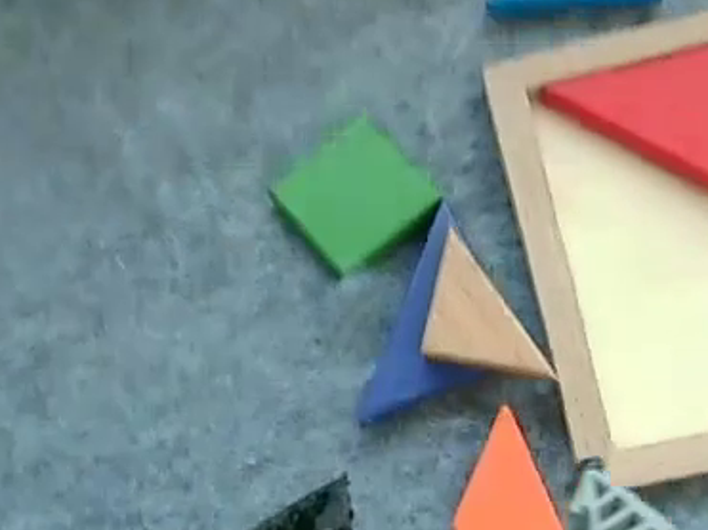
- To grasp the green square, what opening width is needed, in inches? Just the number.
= 1.3
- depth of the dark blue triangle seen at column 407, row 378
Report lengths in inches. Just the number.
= 8.7
